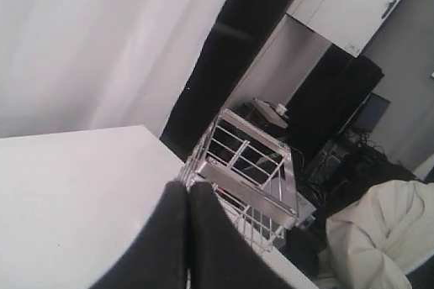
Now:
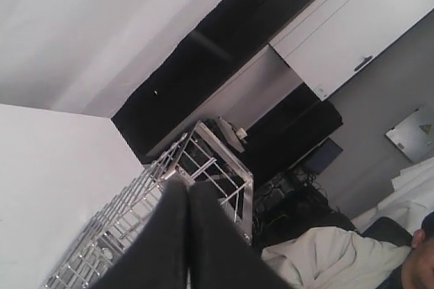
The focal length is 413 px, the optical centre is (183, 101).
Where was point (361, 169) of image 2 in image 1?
[414, 116]
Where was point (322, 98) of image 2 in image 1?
[355, 55]
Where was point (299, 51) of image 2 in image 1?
[318, 14]
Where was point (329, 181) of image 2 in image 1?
[383, 137]
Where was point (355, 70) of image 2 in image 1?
[382, 18]
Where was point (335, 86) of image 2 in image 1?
[365, 40]
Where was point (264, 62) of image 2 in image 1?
[287, 32]
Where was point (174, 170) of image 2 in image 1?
[205, 162]
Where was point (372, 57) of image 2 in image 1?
[396, 1]
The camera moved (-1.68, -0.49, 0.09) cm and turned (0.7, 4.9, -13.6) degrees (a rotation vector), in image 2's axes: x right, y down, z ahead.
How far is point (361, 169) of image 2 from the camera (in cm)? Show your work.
Same point in image 1: (414, 116)
Lens distortion: small
Corrected for the turn = (414, 116) rotated by (-0.7, -4.9, 13.6) degrees = (360, 168)
Disparity in x = 360 - 361 = -1 px, too small to triangulate
Depth by eye ≈ 362.7 cm
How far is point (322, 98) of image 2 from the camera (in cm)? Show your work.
Same point in image 1: (355, 55)
Lens distortion: small
Corrected for the turn = (355, 55) rotated by (-0.7, -4.9, 13.6) degrees = (320, 98)
Disparity in x = 320 - 322 = -2 px, too small to triangulate
Depth by eye ≈ 264.0 cm
